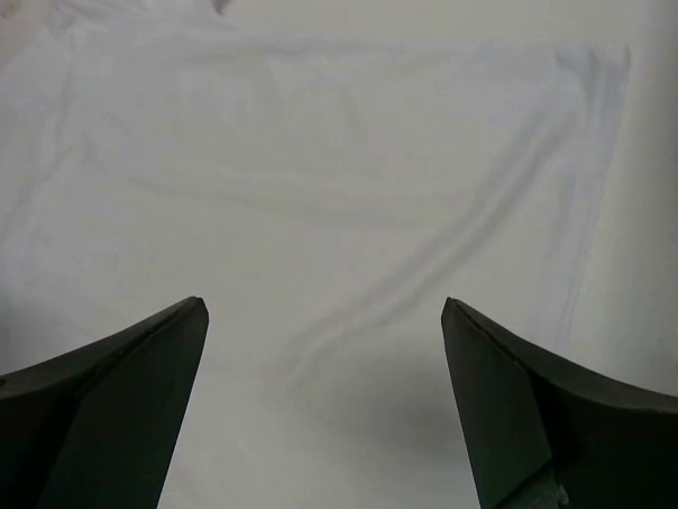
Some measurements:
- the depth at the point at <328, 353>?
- About 35.1 cm.
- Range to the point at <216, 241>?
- About 38.4 cm.
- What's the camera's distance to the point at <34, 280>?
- About 42.3 cm.
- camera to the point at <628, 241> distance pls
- About 31.1 cm.
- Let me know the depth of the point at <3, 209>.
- About 44.1 cm.
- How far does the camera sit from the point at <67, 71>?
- About 44.2 cm.
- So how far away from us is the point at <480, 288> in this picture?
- About 33.0 cm.
